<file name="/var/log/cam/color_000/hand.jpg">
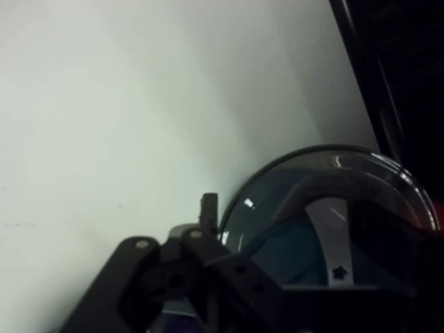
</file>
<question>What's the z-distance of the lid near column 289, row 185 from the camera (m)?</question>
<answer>0.172</answer>
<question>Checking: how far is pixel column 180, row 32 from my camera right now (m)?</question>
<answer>0.209</answer>
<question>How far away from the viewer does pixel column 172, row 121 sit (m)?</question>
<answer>0.224</answer>
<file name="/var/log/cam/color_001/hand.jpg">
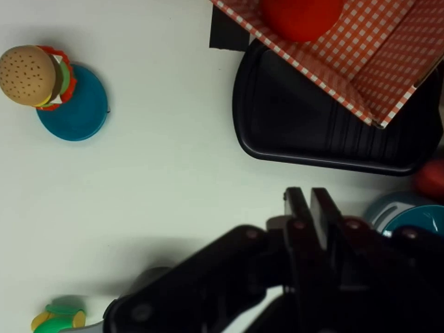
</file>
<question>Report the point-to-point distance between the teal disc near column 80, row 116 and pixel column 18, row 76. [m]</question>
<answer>0.088</answer>
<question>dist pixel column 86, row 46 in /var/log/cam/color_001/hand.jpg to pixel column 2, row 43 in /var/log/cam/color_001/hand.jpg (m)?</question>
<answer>0.114</answer>
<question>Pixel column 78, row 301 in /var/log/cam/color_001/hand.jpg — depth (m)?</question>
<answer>0.546</answer>
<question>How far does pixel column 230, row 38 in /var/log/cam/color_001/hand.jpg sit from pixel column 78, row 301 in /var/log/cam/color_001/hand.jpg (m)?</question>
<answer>0.456</answer>
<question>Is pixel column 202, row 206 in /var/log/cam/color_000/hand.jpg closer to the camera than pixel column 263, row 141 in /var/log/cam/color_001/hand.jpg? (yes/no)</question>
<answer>Yes.</answer>
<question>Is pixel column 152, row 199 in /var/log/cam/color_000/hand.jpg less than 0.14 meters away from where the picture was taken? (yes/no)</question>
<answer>No.</answer>
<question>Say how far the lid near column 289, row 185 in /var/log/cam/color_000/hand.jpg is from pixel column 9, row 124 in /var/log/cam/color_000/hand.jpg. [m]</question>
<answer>0.188</answer>
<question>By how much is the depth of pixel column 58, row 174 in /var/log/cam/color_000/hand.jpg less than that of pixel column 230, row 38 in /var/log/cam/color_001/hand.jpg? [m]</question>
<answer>0.196</answer>
